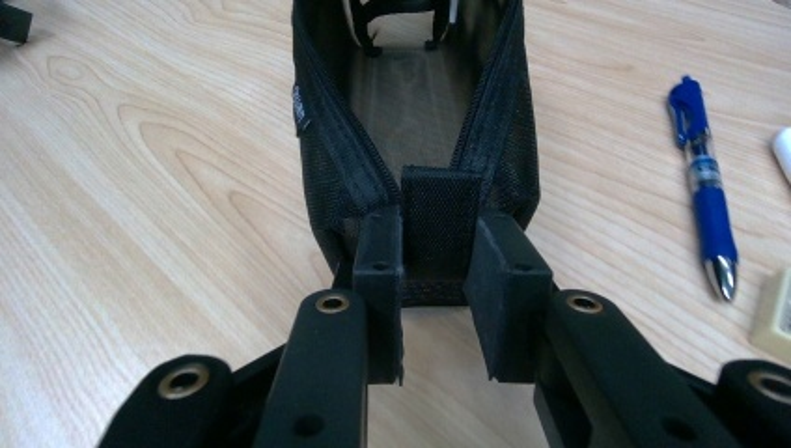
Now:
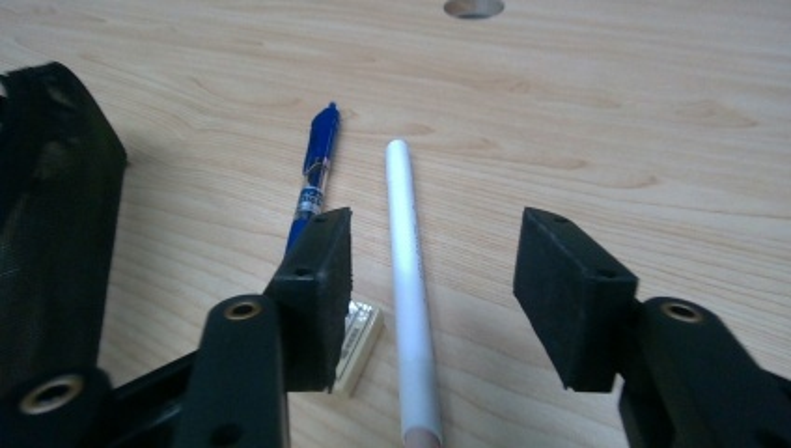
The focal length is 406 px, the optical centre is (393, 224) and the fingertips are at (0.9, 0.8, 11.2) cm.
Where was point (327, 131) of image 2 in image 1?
[698, 104]
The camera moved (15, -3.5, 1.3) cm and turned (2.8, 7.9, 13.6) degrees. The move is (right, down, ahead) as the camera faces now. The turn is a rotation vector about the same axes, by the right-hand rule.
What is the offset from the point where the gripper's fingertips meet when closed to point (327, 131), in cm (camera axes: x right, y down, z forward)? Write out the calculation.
In image 1: (698, 104)
Lens distortion: small
Without the rotation = (698, 104) rotated by (-2.8, -7.9, -13.6) degrees = (585, 79)
Disparity in x = 585 − 327 = 258 px
Pixels from centre = 585 − 393 = 192 px
Depth = (focal length × move right − pixels from centre × move ahead) ÷ disparity = (406 × 15 − 192 × 1.3) ÷ 258 = (6090 − 249.6) ÷ 258 = 5840.4 ÷ 258 = 22.6 cm
Right of the camera = (x − centre x) × depth ÷ focal length = (327 − 393) × 22.6 ÷ 406 = -3.7 cm
Down from the camera = (y − centre y) × depth ÷ focal length = (131 − 224) × 22.6 ÷ 406 = -5.2 cm
From the fingertips = (right, down, depth) − fingertips = (-3.7, -5.2, 22.6) − (0.9, 0.8, 11.2) = (-4.6, -6.0, 11.4) cm
Between the fingers? no
